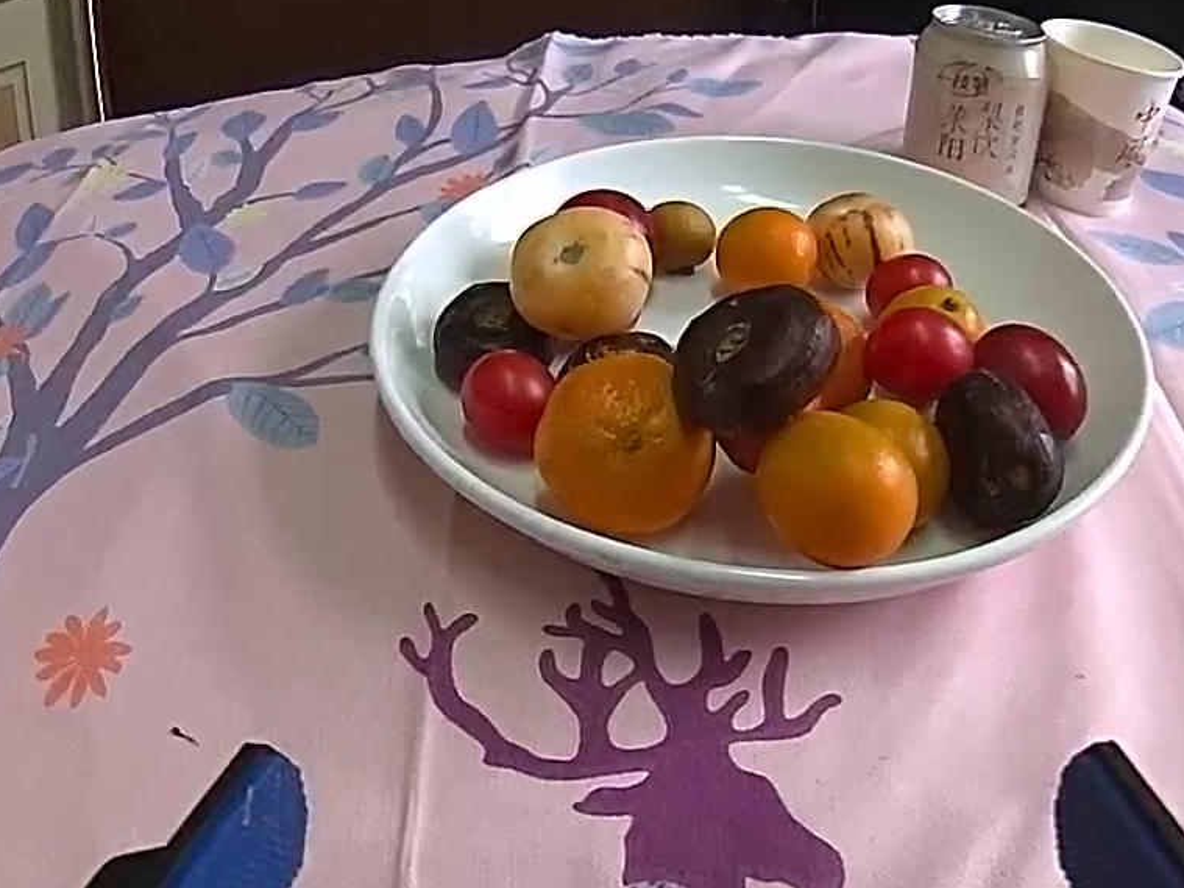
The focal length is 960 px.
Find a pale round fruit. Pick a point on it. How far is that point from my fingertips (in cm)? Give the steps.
Where the fingertips would meet: at (677, 744), depth: about 13.1 cm
Pale round fruit: at (581, 272), depth: about 27.5 cm
Ahead = object depth - fingertip depth = 27.5 - 13.1 = 14.4 cm
Right of the fingertips: about -2.8 cm
Down from the fingertips: about -10.0 cm
Straight-line distance = sqrt(ahead^2 + right^2 + down^2) = sqrt(14.4^2 + (-2.8)^2 + (-10.0)^2) = 17.8 cm
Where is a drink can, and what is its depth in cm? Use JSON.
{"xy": [978, 103], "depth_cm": 38.4}
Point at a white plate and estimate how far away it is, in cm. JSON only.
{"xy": [1114, 342], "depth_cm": 29.9}
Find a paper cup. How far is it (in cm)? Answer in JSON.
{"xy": [1111, 111], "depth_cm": 38.4}
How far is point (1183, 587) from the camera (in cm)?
25.9
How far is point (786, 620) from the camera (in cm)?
25.2
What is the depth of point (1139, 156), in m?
0.402
